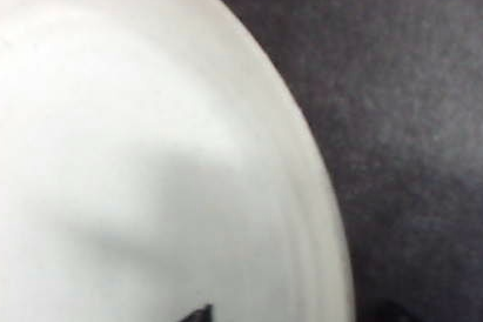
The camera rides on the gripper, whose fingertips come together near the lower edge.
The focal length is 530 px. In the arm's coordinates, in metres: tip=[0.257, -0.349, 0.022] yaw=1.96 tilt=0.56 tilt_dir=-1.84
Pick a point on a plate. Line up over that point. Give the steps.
Plate: at (121, 176)
Spot straight below the gripper: (298, 321)
Gap right in the picture ≈ -0.055 m
Gap up in the picture ≈ 0.038 m
Picture right, in the arm's axes = (cos(yaw), sin(yaw)) = (cos(1.96), sin(1.96)) = (-0.379, 0.925)
Picture up, in the arm's axes = (-sin(yaw), cos(yaw)) = (-0.925, -0.379)
Move = gap right * picture right + gap up * picture up = -0.055 * (-0.379, 0.925) + 0.038 * (-0.925, -0.379) = (-0.014, -0.065) m
Goal = tip + move = (0.257, -0.349) + (-0.014, -0.065) = (0.243, -0.414) m
Length of the move = sqrt((-0.014)^2 + (-0.065)^2) = 0.066 m
Lined up before moving (within 0.02 m)? 0.066 >= 0.02, so no
